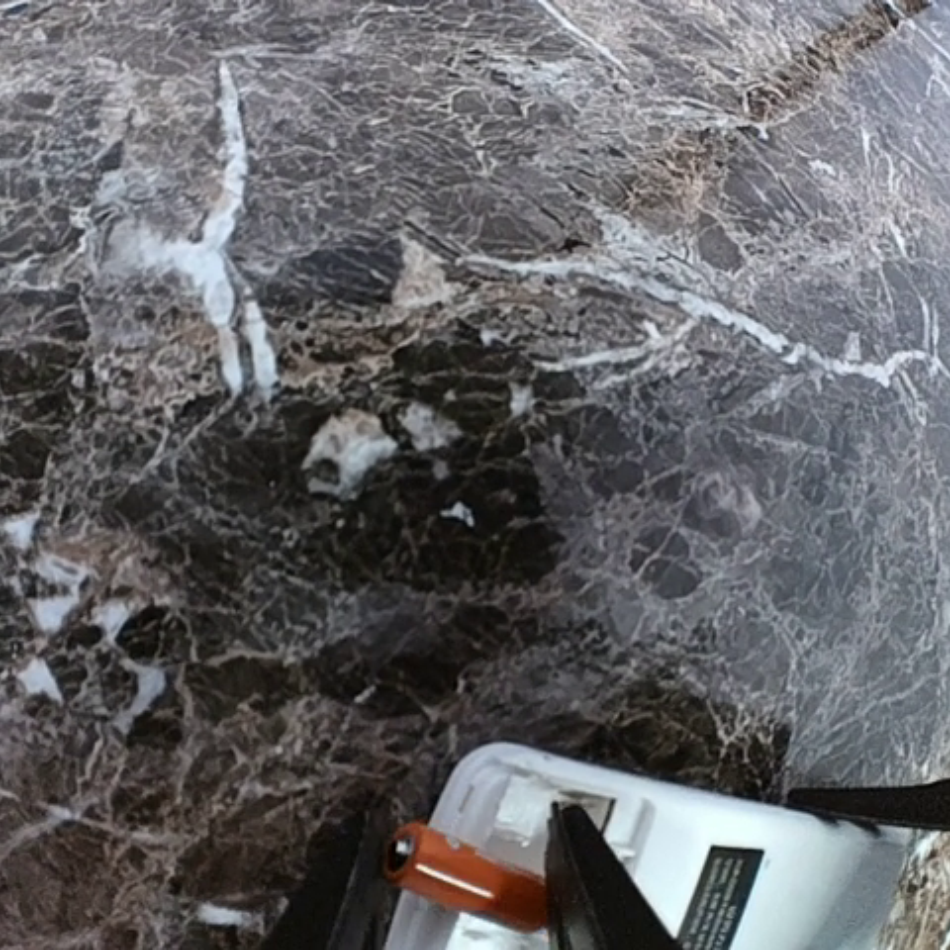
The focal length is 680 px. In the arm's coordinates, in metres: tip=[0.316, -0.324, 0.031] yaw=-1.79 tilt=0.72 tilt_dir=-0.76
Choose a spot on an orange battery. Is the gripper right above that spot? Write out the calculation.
Orange battery: pixel (434, 865)
Going straight down, the gripper lands at: (466, 837)
Error right in the picture ≈ -0.008 m
Error up in the picture ≈ 0.000 m
Picture right, in the arm's axes = (cos(yaw), sin(yaw)) = (cos(-1.79), sin(-1.79)) = (-0.217, -0.976)
Picture up, in the arm's axes = (-sin(yaw), cos(yaw)) = (0.976, -0.217)
Move = error right × picture right + error up × picture up = -0.008 × (-0.217, -0.976) + 0.000 × (0.976, -0.217) = (0.002, 0.008) m
New position = tip + move = (0.316, -0.324) + (0.002, 0.008) = (0.318, -0.316) m
Length of the move = √(0.002² + 0.008²) = 0.008 m
Lined up (within 0.02 m)? 0.008 < 0.02, so yes
